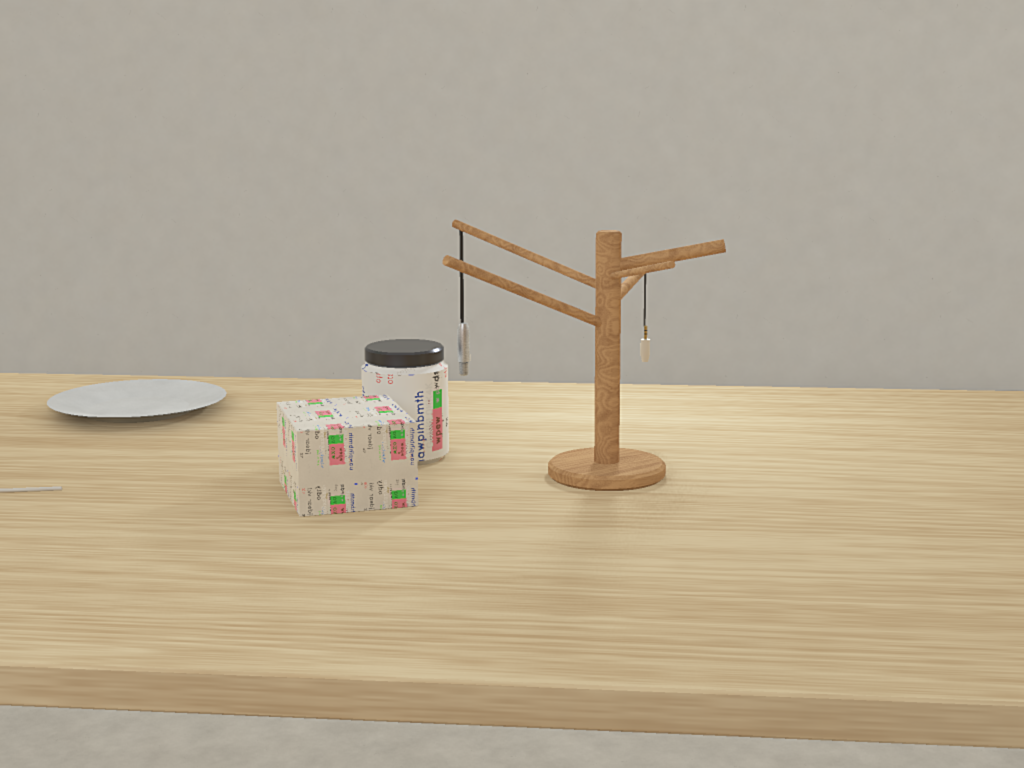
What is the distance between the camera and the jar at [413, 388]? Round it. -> That's 5ft.
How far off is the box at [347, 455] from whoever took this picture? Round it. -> The camera is 4ft from the box at [347, 455].
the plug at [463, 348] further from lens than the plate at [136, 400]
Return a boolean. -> false
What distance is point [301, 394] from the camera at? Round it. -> I'd say 6ft.
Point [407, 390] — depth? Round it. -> The camera is 5ft from point [407, 390].
